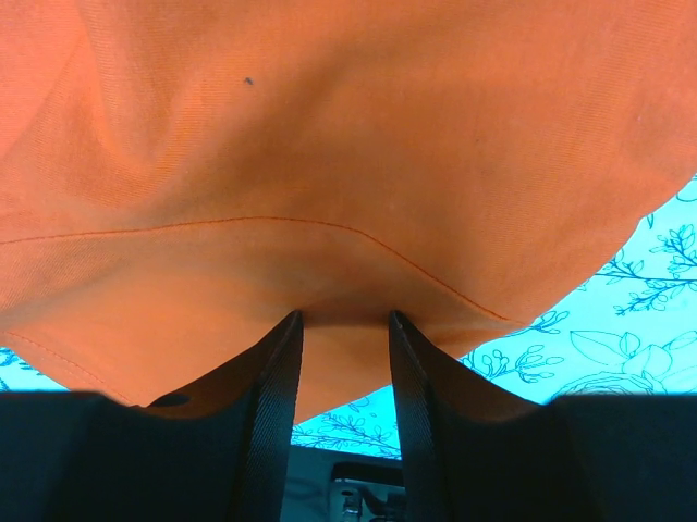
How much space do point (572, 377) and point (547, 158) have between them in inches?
3.70

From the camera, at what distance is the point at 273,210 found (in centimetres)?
12.4

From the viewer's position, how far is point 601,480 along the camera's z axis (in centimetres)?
3.0

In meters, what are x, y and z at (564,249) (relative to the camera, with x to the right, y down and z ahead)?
(0.061, -0.005, 0.121)

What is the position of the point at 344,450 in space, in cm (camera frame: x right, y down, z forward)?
(-0.2, 9.2, 21.2)

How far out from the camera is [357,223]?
12.3cm

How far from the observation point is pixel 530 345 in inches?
5.92

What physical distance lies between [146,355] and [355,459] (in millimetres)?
117

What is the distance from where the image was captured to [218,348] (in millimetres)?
168

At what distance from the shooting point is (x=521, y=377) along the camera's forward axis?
0.531 feet

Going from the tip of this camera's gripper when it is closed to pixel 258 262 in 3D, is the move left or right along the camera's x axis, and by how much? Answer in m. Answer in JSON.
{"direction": "left", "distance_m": 0.027}

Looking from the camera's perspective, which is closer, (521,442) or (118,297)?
(521,442)

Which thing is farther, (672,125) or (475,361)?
(475,361)

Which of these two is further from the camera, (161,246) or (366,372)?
(366,372)

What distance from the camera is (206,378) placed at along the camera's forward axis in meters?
0.09

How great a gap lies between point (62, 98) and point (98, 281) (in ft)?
0.20

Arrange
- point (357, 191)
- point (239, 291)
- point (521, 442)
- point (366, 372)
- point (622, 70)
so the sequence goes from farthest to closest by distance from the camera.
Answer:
point (366, 372) → point (239, 291) → point (357, 191) → point (622, 70) → point (521, 442)

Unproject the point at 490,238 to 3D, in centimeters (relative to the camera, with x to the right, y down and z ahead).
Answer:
(4.0, -0.8, 11.9)

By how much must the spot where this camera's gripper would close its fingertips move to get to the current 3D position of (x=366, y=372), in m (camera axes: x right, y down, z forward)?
(0.008, 0.023, 0.020)

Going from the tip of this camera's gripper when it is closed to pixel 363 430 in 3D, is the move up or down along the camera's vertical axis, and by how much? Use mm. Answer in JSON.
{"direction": "down", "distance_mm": 57}

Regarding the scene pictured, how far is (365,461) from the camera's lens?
22.0 cm

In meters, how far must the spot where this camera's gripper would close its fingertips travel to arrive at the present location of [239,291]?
0.04

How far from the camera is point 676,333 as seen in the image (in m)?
0.14

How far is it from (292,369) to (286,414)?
0.01 m

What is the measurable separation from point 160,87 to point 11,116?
48 mm

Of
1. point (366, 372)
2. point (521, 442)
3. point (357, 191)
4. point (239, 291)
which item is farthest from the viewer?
point (366, 372)
